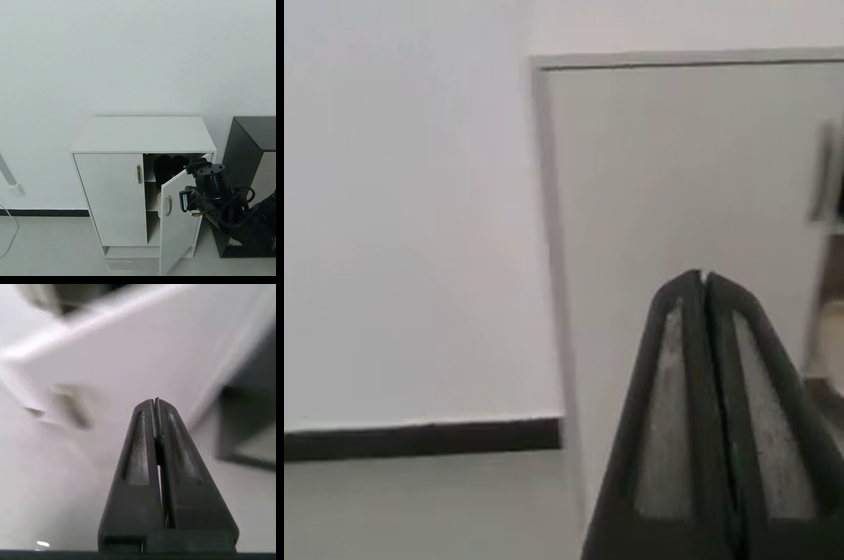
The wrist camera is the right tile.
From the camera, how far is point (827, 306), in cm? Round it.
85 cm

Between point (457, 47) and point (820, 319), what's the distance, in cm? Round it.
51 cm

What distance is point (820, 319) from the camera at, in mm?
843 mm

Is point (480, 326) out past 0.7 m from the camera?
yes

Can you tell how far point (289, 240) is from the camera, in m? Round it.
0.94 m

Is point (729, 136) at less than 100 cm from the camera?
yes

